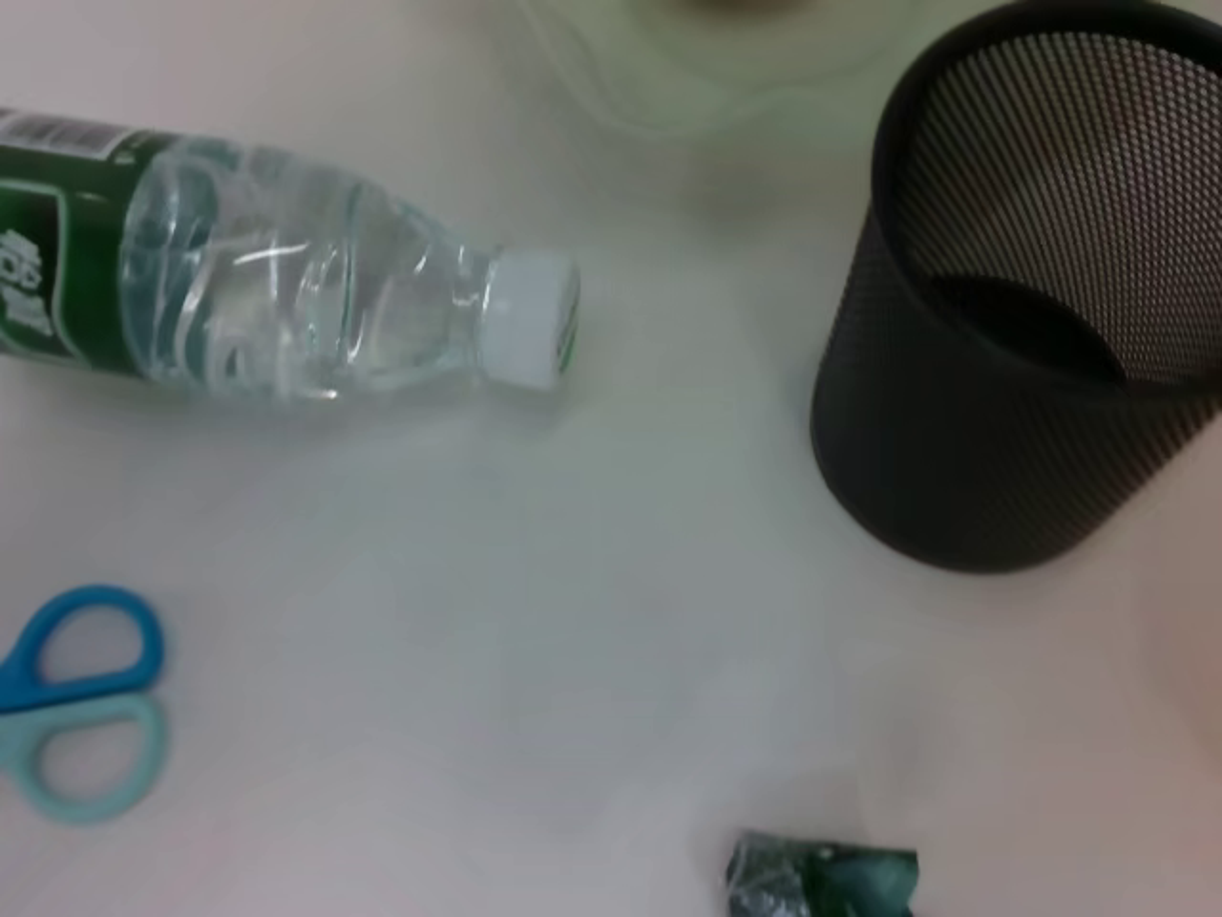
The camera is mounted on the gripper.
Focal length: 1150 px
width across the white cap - 21 millimetres.
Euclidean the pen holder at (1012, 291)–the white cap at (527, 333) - 123 millimetres.
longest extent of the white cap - 31 millimetres.
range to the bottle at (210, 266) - 259 millimetres.
